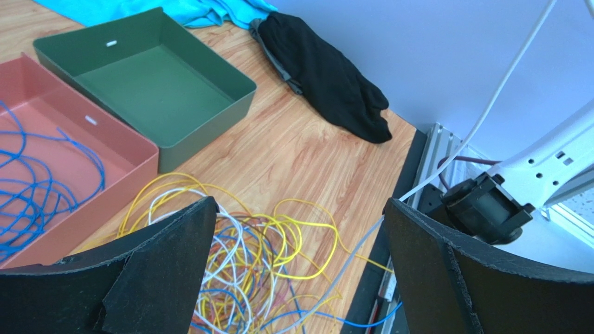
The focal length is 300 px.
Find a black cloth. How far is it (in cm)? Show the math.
Location: (327, 69)
Edge pixels: (258, 19), (391, 138)
Apparent span = √((391 - 258)² + (138 - 19)²) = 178 px
Actual span ≈ 33.3 cm
Distance from the camera = focal length × actual span / apparent span = 300 × 33.3 / 178 = 56.1 cm
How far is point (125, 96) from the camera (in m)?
0.42
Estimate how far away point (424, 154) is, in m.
0.62
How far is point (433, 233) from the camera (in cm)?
9.8
